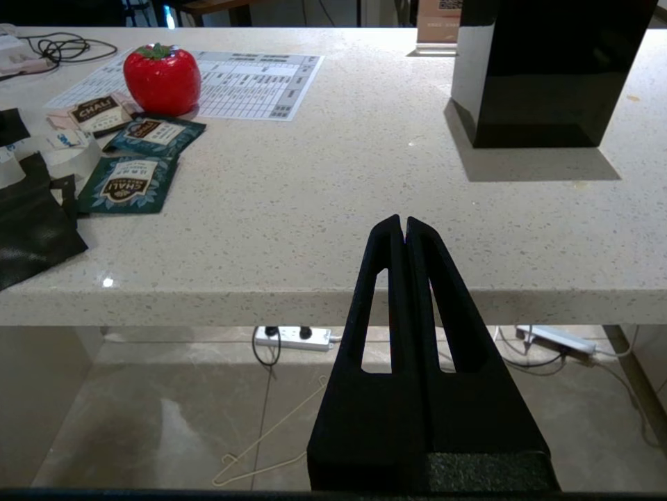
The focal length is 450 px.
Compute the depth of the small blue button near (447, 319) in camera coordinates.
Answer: no small blue button in view
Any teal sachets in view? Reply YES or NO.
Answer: YES
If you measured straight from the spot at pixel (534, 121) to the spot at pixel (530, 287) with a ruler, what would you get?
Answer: 8.1 inches
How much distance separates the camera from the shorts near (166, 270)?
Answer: not found
